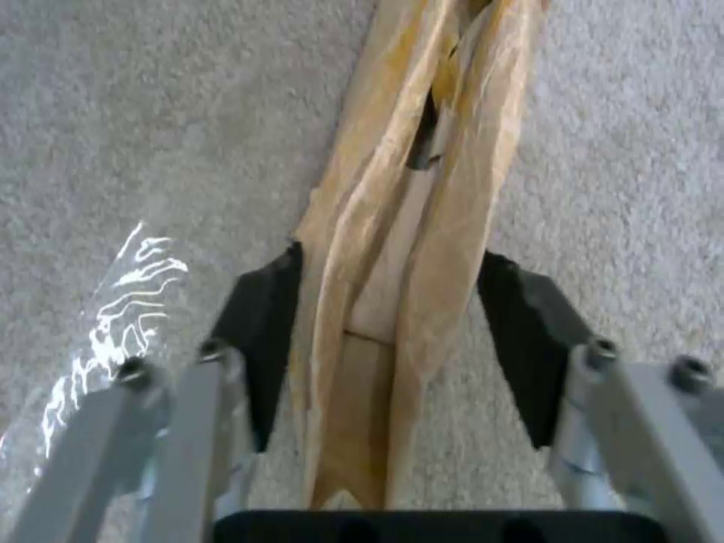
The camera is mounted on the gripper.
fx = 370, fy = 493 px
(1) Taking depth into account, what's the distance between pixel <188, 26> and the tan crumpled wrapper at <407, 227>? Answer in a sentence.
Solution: I'd say 13.8 cm.
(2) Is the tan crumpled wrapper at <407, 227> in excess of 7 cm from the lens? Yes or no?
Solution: yes
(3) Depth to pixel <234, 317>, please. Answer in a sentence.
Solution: The camera is 9.0 cm from pixel <234, 317>.
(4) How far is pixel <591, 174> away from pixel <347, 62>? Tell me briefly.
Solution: About 12.0 cm.
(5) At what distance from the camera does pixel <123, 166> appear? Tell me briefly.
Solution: Looks like 17.0 cm.
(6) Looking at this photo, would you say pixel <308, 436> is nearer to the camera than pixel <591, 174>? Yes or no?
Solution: yes
